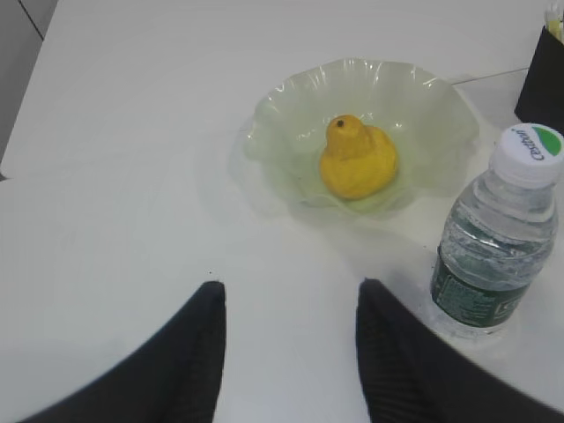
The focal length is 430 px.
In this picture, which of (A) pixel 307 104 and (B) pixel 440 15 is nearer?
(A) pixel 307 104

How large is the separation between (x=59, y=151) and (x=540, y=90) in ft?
1.79

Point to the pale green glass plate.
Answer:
(282, 123)

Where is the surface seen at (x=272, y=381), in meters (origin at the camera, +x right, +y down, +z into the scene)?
(-0.008, 0.140, 0.333)

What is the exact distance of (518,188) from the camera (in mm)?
223

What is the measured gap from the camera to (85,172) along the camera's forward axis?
50.9cm

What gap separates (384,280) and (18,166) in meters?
0.45

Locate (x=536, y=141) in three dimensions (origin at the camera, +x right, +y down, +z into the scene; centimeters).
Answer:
(12.5, -2.8, 21.6)

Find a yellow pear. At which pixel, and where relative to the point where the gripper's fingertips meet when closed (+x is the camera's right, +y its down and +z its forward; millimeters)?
(357, 159), offset (65, -66, 269)

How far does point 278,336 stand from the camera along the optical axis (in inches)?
13.97

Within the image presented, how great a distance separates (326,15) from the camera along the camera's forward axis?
667mm

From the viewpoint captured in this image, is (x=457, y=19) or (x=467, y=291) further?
(x=457, y=19)

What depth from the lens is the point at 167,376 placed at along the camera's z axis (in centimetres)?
7.3

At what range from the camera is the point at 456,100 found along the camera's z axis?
43.3 centimetres

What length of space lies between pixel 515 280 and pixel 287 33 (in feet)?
1.65

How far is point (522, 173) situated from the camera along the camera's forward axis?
0.703ft

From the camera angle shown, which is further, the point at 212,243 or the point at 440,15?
the point at 440,15

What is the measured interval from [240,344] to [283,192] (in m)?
0.14

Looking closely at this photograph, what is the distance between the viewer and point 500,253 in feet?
0.83
